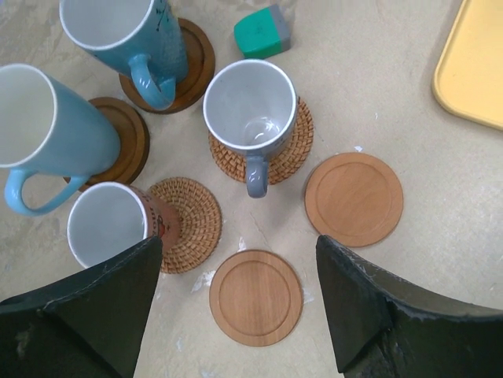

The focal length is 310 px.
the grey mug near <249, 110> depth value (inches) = 11.2
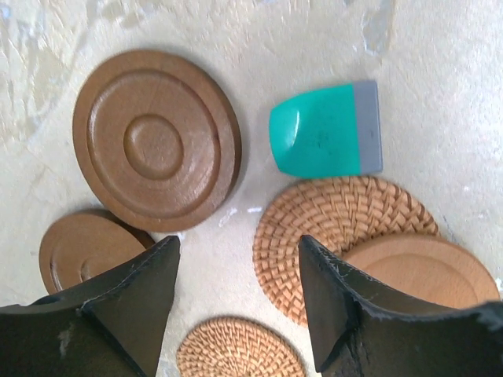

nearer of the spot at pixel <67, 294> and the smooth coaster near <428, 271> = spot at pixel <67, 294>
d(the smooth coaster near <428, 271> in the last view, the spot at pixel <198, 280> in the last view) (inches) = 5.7
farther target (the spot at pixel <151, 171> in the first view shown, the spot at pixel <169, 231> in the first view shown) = spot at pixel <151, 171> in the first view shown
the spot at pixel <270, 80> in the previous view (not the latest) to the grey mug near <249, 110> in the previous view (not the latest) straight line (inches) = 2.1
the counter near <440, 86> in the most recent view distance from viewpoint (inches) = 5.7
